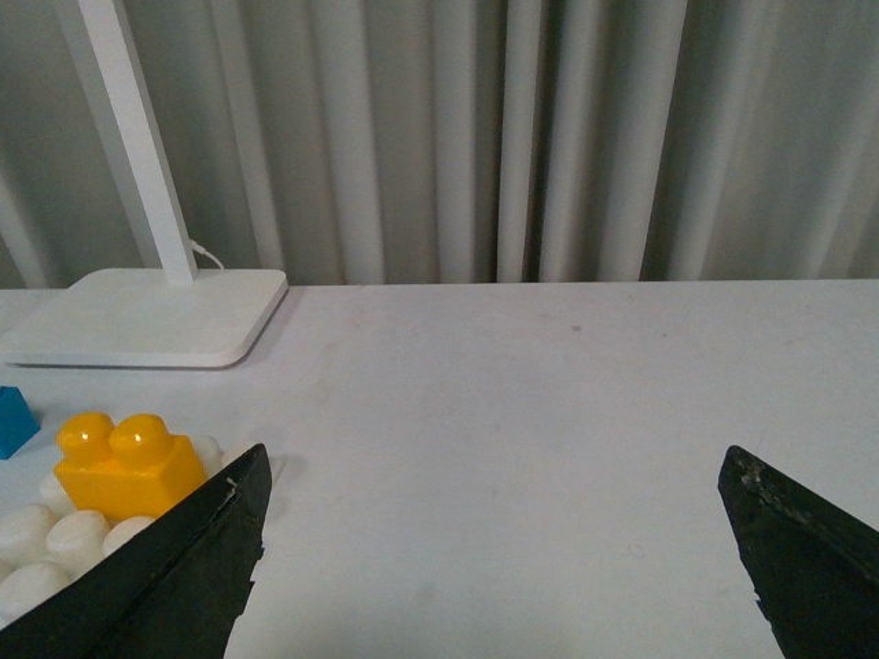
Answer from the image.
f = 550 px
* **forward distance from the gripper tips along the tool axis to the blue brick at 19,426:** 0.207m
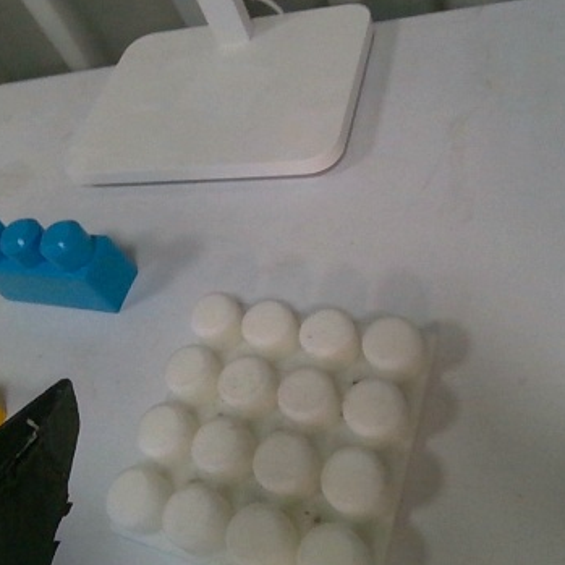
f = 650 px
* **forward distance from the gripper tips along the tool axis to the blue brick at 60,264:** 0.225m
